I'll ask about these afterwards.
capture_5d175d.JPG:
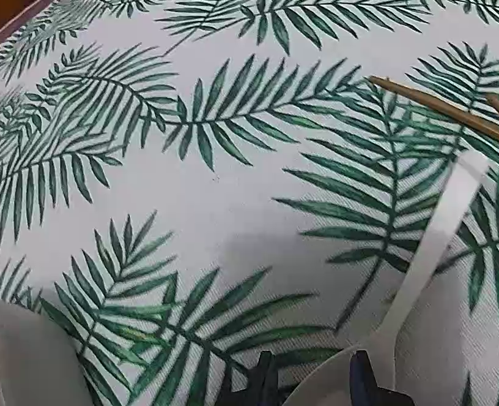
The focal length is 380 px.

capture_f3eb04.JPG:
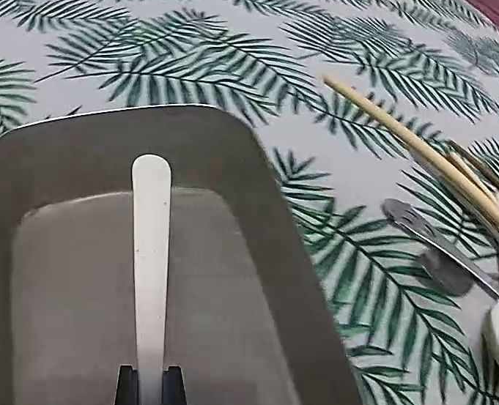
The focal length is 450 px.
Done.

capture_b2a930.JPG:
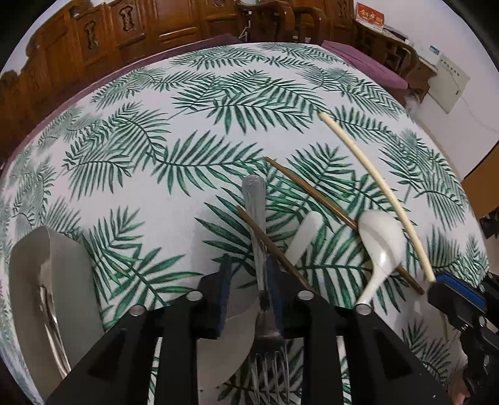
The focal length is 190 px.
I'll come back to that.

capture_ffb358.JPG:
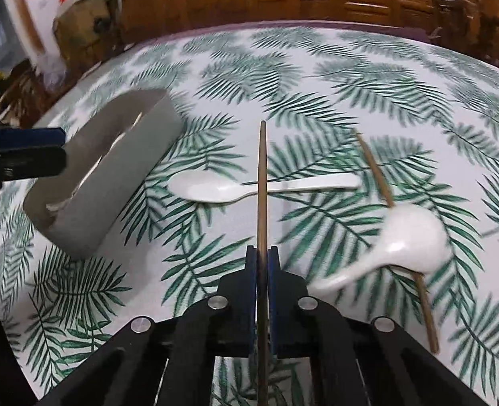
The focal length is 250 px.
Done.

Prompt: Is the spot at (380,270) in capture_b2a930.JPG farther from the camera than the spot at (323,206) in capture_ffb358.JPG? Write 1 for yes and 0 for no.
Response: 0

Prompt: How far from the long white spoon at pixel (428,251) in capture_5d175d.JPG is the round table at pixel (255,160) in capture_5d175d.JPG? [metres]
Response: Approx. 0.088m.

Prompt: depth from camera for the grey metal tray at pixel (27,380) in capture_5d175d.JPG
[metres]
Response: Approx. 0.107m.

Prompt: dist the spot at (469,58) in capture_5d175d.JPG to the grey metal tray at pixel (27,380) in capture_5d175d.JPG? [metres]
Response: Approx. 0.263m.

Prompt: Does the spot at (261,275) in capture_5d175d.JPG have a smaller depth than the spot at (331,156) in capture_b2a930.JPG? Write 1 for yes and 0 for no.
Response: 1

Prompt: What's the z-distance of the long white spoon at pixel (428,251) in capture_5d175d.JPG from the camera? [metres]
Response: Approx. 0.133m.

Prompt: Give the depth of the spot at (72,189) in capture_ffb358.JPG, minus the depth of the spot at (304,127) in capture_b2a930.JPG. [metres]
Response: 0.068m.

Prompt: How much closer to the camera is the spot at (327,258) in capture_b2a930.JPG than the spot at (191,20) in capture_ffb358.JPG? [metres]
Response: 1.050m.

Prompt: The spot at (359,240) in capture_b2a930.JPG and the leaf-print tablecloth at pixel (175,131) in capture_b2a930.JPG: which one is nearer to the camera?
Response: The spot at (359,240) in capture_b2a930.JPG.

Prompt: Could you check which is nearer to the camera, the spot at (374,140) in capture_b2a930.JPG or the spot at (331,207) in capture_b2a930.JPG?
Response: The spot at (331,207) in capture_b2a930.JPG.

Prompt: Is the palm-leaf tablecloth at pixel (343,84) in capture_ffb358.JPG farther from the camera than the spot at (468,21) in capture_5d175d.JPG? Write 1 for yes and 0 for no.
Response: 1

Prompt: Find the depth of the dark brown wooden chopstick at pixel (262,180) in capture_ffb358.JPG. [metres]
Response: Approx. 0.157m.

